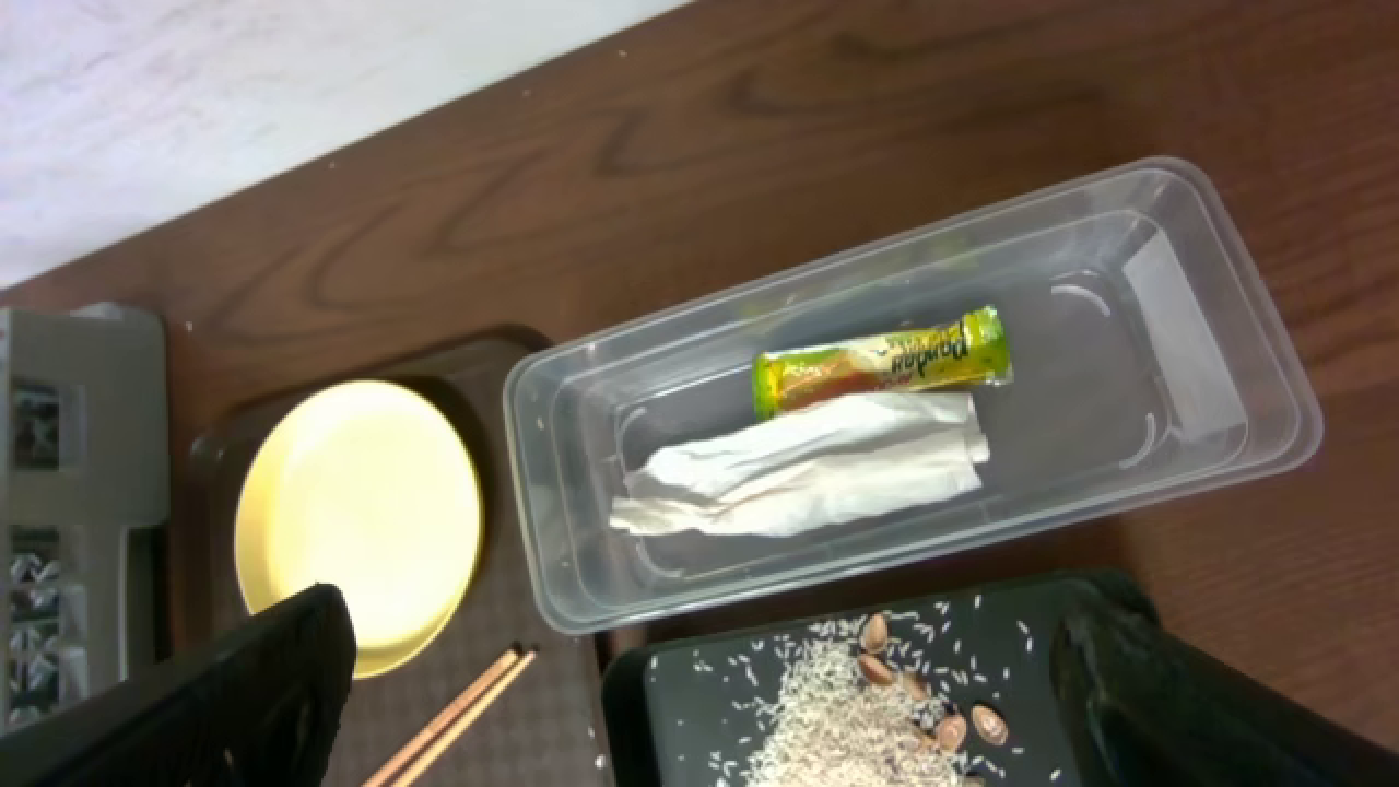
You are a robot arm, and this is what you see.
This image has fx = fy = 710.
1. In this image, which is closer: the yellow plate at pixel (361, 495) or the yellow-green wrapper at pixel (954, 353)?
The nearer one is the yellow-green wrapper.
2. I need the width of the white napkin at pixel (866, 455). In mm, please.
Just about 60 millimeters.
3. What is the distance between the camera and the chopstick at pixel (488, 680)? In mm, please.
I'd estimate 426 millimeters.
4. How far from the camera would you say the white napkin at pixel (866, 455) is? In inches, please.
14.1 inches from the camera.
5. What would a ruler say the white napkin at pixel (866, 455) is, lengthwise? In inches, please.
Estimated 7.7 inches.
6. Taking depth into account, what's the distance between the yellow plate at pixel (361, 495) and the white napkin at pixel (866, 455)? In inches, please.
About 13.1 inches.
